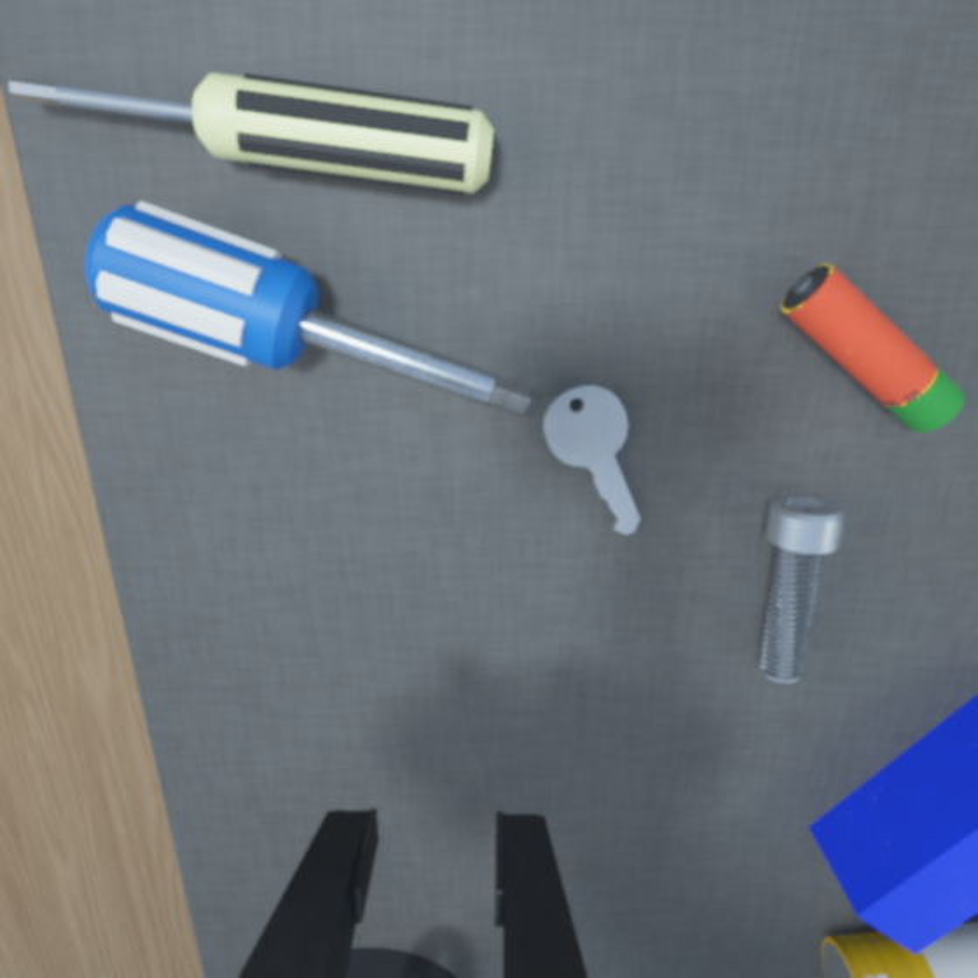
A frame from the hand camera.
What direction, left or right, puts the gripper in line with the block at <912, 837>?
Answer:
Right
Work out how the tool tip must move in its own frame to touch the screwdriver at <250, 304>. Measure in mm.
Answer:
Left: 43mm / up: 82mm / forward: 60mm
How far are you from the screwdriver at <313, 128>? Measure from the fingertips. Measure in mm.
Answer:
Roughly 138mm
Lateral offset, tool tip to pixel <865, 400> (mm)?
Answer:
Right: 109mm
